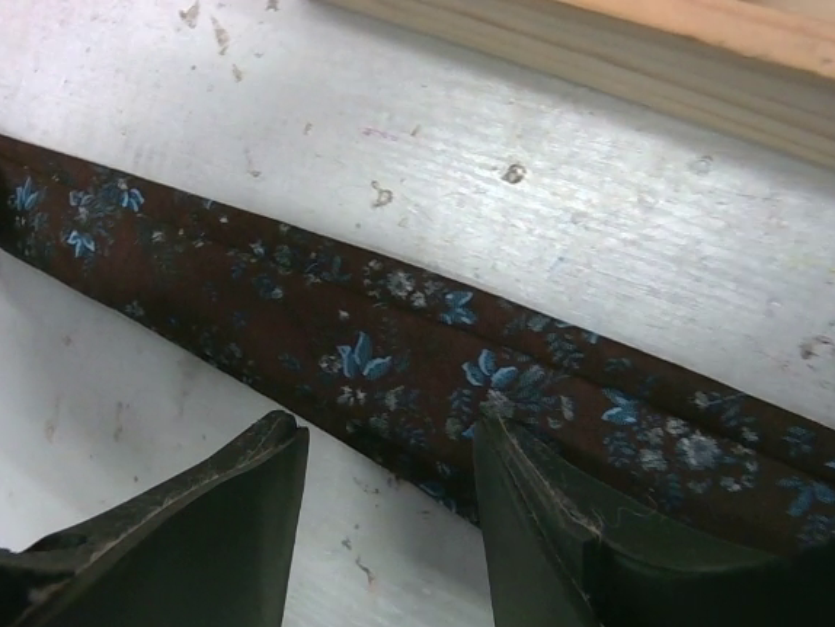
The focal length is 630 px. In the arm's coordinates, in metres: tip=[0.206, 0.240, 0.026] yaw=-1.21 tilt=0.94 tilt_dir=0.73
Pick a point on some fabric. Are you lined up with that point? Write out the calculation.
Fabric: pixel (393, 352)
Going straight down, the gripper lands at: (413, 418)
Gap right in the image ≈ -0.006 m
Gap up in the image ≈ 0.016 m
Image right, in the arm's axes = (cos(yaw), sin(yaw)) = (cos(-1.21), sin(-1.21)) = (0.353, -0.936)
Image up, in the arm's axes = (-sin(yaw), cos(yaw)) = (0.936, 0.353)
Move = gap right × image right + gap up × image up = -0.006 × (0.353, -0.936) + 0.016 × (0.936, 0.353) = (0.013, 0.011) m
Goal = tip + move = (0.206, 0.240) + (0.013, 0.011) = (0.219, 0.251) m
Length of the move = √(0.013² + 0.011²) = 0.017 m
Lined up (within 0.02 m)? 0.017 < 0.02, so yes
